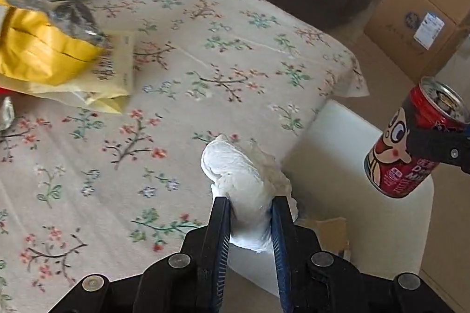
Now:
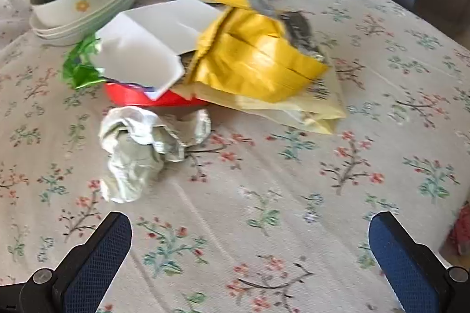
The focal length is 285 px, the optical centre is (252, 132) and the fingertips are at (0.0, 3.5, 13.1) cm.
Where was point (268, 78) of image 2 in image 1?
[46, 63]
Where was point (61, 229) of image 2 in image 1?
out of view
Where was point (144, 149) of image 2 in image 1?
out of view
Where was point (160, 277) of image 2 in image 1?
out of view
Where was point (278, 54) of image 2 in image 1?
[52, 40]
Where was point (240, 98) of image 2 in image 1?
[32, 84]
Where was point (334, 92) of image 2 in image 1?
[122, 73]
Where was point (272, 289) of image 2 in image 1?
[53, 258]
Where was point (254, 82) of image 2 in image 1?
[36, 68]
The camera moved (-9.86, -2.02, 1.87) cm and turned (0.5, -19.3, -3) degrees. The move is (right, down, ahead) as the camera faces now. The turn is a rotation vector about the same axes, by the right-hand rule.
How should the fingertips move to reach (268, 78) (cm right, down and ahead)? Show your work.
Same point in image 1: (46, 63)
Lens distortion: too large to triangulate
Depth by eye ≈ 19.2 cm
Right of the camera = (x - centre x) · depth / focal length = (268 - 252) · 19.2 / 285 = 1.1 cm
Down from the camera = (y - centre y) · depth / focal length = (78 - 132) · 19.2 / 285 = -3.6 cm
Offset = (right, down, depth) - fingertips = (1.1, -3.6, 19.2) - (0.0, 3.5, 13.1) = (1.1, -7.1, 6.1) cm
Between the fingers? no
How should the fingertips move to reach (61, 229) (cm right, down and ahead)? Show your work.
Same point in image 1: out of view, so can't triangulate
Depth by eye ≈ 18.3 cm
Right of the camera ≈ -15.5 cm
Down from the camera ≈ 7.8 cm
Offset = (right, down, depth) - fingertips = (-15.5, 7.8, 18.3) - (0.0, 3.5, 13.1) = (-15.5, 4.3, 5.2) cm
Between the fingers? no
